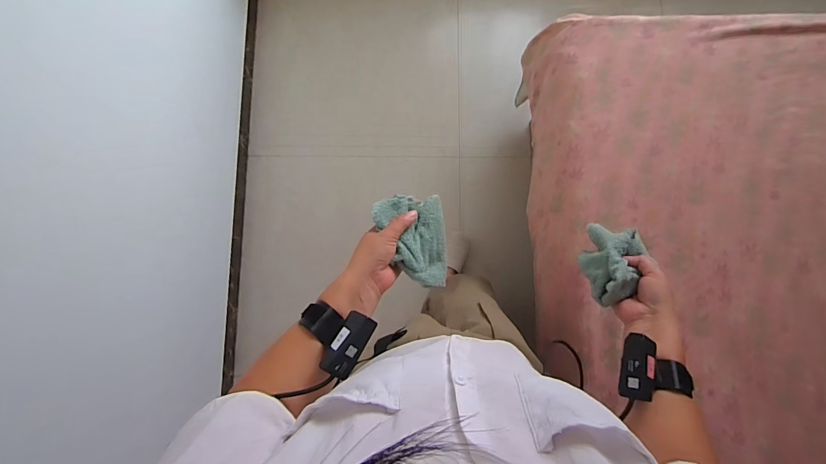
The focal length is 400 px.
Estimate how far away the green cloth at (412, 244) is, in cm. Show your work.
Edge pixels: (434, 194), (434, 287)
Real span ~ 12.5 cm
Apparent span = 287 - 194 = 93 px
Depth = focal length * real span / apparent span = 400 * 12.5 / 93 = 53.8 cm
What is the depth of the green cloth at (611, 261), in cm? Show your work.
Edge pixels: (601, 225), (602, 306)
Real span ~ 11.8 cm
Apparent span = sqrt((602 - 601)**2 + (306 - 225)**2) = 81 px
Depth = focal length * real span / apparent span = 400 * 11.8 / 81 = 58.3 cm
